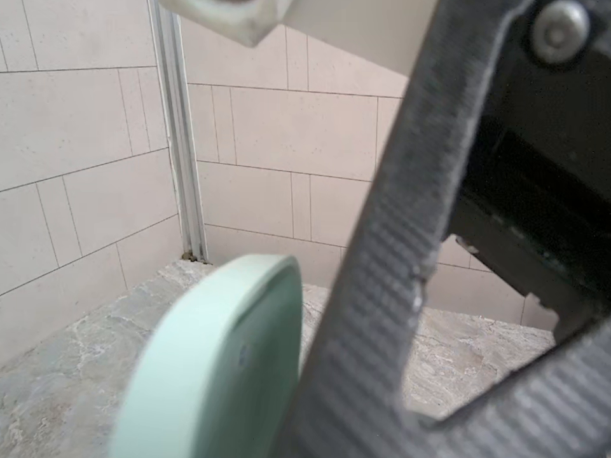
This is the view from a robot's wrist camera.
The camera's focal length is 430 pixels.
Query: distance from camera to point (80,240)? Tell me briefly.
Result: Roughly 72.8 centimetres.
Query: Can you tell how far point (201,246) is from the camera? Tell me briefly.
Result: Somewhere near 92.8 centimetres.
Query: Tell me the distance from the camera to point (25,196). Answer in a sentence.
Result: The camera is 64.9 centimetres from point (25,196).
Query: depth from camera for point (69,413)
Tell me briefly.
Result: 54.8 centimetres.
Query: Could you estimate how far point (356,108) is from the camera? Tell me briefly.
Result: Close to 68.5 centimetres.
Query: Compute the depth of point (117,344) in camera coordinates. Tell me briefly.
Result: Maybe 66.1 centimetres.
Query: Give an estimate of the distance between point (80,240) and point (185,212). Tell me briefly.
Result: Estimated: 20.6 centimetres.
